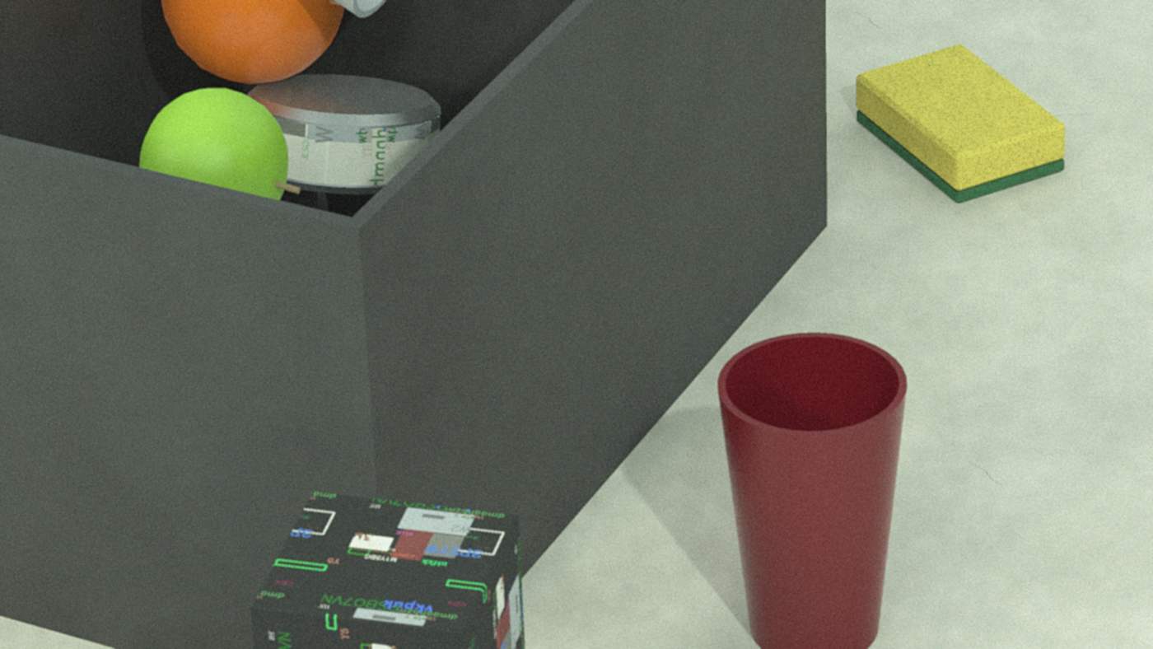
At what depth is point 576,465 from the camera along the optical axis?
1.88m

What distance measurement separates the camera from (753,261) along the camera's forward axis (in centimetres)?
200.4

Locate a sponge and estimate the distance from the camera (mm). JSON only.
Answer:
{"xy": [960, 123], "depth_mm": 2096}

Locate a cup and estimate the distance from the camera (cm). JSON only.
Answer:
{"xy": [813, 483], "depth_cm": 174.4}

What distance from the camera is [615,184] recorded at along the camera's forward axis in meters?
1.85

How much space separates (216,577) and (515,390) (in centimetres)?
13.6

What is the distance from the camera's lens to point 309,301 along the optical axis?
168.6 centimetres

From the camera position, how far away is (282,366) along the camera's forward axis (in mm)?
1708

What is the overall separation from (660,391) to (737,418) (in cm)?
20.0

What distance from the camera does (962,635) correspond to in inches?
71.36

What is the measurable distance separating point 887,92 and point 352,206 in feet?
0.81

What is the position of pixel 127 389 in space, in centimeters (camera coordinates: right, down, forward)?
(-16.7, 2.4, 175.0)

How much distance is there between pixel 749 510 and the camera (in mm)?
1768

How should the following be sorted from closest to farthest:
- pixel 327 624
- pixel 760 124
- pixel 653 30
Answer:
pixel 327 624 < pixel 653 30 < pixel 760 124

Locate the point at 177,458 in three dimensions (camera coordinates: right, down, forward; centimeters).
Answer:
(-14.9, 5.0, 175.7)

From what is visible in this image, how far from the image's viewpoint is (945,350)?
6.512 feet

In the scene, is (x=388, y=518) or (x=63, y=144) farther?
(x=63, y=144)

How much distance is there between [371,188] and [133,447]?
281mm

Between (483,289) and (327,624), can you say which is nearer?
(327,624)
